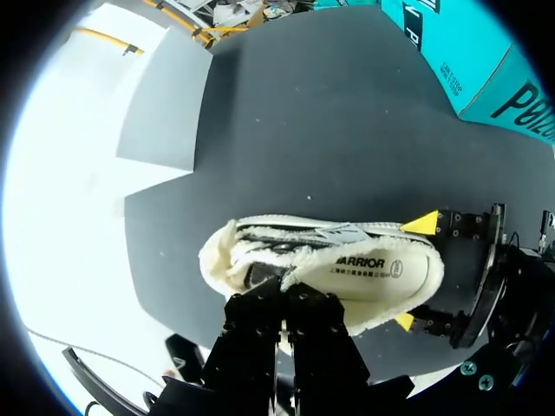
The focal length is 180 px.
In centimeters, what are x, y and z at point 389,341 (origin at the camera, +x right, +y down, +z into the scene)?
(13.6, 16.3, 16.1)

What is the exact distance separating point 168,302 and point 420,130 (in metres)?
0.527

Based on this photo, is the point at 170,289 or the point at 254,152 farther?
the point at 170,289

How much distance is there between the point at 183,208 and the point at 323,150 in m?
0.236

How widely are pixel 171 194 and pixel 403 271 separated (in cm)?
36.2

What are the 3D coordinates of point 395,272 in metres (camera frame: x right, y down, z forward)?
(0.102, 0.054, 0.137)

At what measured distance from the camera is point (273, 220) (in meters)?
0.202

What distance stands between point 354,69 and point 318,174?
6.31 inches

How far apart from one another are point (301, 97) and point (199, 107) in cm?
19.6

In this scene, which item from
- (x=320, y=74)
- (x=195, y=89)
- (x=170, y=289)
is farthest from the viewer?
(x=170, y=289)

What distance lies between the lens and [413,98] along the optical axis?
0.490 feet

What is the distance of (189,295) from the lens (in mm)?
279

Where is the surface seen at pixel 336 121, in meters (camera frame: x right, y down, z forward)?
(0.063, -0.106, 0.188)

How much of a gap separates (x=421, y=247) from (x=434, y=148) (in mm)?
122

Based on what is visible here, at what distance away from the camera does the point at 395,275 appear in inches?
5.39

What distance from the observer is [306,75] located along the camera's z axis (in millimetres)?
199

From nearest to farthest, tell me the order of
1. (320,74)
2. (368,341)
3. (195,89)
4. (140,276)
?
(368,341), (320,74), (195,89), (140,276)

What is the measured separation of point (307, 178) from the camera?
20.2cm

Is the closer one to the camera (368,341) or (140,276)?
(368,341)

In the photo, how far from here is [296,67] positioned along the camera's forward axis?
0.672 feet

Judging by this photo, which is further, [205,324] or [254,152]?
[205,324]

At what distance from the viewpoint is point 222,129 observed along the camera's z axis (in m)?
0.248

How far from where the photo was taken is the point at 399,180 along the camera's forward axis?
0.165m
